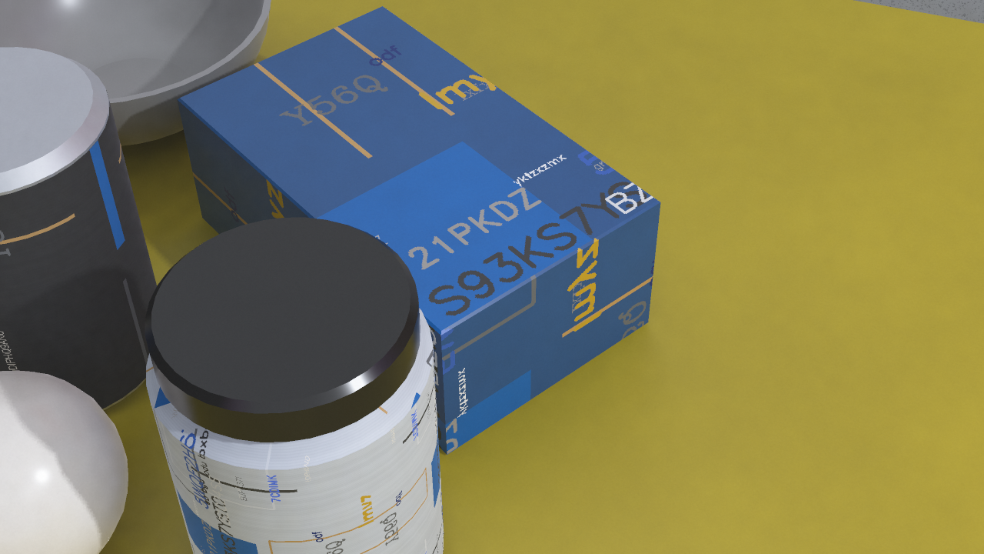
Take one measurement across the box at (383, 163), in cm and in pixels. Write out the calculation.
True size ≈ 16.8 cm
Endpoints: (272, 56), (587, 361)
Apparent size = sqrt((587 - 272)^2 + (361 - 56)^2) = 438 px
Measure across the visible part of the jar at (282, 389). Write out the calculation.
True size ≈ 7.4 cm
Endpoints: (149, 397), (434, 381)
Apparent size = sqrt((434 - 149)^2 + (397 - 381)^2) = 285 px
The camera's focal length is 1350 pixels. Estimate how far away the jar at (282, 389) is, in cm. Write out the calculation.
Distance from the camera = focal length * true size / apparent size = 1350 * 7.4 / 285 = 35.1 cm
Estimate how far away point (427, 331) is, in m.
0.367
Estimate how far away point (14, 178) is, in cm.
39.2
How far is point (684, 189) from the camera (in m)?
0.551
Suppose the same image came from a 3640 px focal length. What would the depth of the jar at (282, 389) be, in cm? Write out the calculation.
Distance from the camera = focal length * true size / apparent size = 3640 * 7.4 / 285 = 94.5 cm
